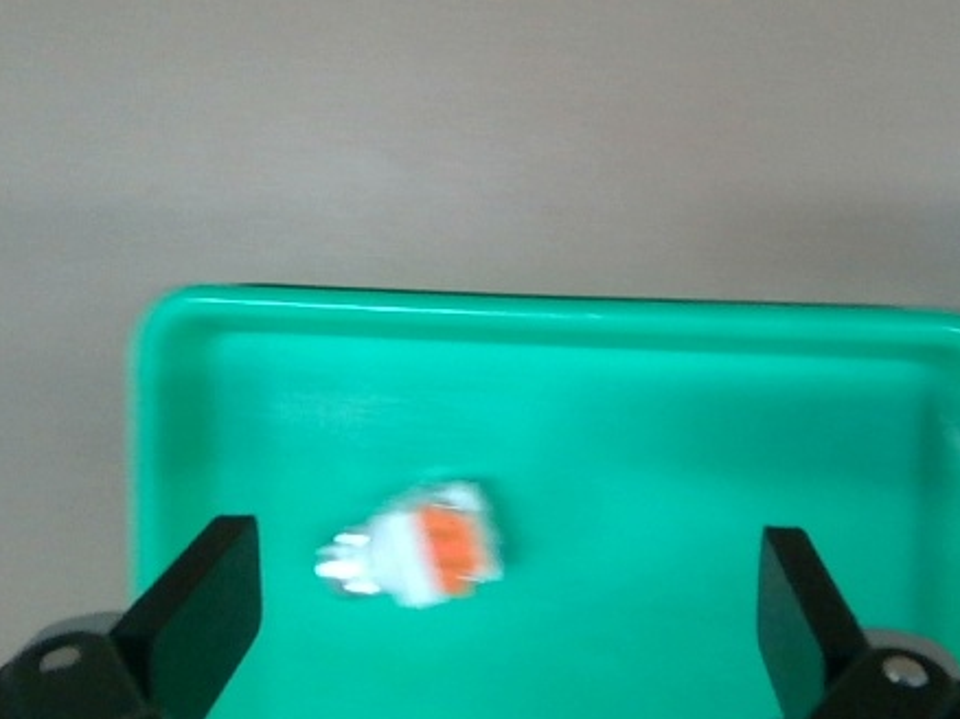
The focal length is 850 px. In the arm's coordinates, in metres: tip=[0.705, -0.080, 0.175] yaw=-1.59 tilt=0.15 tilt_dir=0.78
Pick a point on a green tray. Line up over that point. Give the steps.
Green tray: at (636, 435)
Where the gripper would land: (586, 414)
Error right in the image ≈ 0.020 m
Error up in the image ≈ -0.008 m
Image right, in the arm's axes = (cos(yaw), sin(yaw)) = (cos(-1.59), sin(-1.59)) = (-0.019, -1.000)
Image up, in the arm's axes = (-sin(yaw), cos(yaw)) = (1.000, -0.019)
Move = error right × image right + error up × image up = 0.020 × (-0.019, -1.000) + (-0.008) × (1.000, -0.019) = (-0.008, -0.020) m
Target = tip + move = (0.705, -0.080) + (-0.008, -0.020) = (0.697, -0.100) m
Length of the move = √((-0.008)² + (-0.020)²) = 0.022 m
Lined up before moving (within 0.02 m)? 0.022 ≥ 0.02, so no
